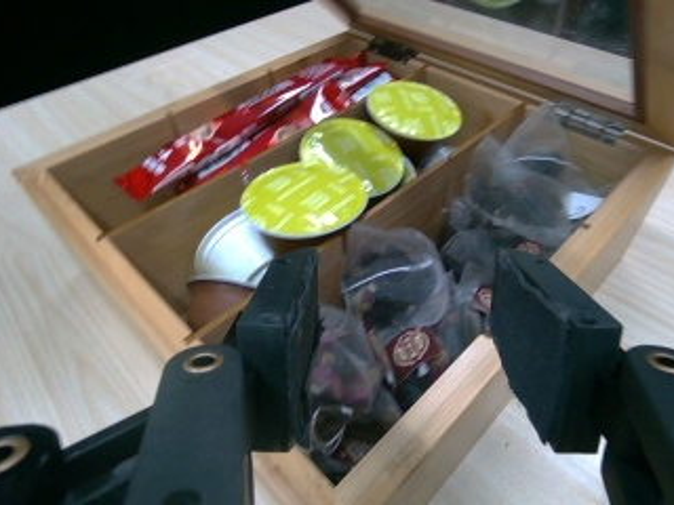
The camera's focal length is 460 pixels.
**Question:** Measure the point at (x=323, y=205) to the point at (x=595, y=89), straight line. Answer in m. Round it.
**Answer:** 0.14 m

**Question:** Measure the point at (x=378, y=304) to the point at (x=304, y=97), straight line. Answer in m. Round it.
**Answer:** 0.13 m

**Question:** Measure the point at (x=306, y=32) to the point at (x=137, y=320), straight line. Answer in m. Round it.
**Answer:** 0.45 m

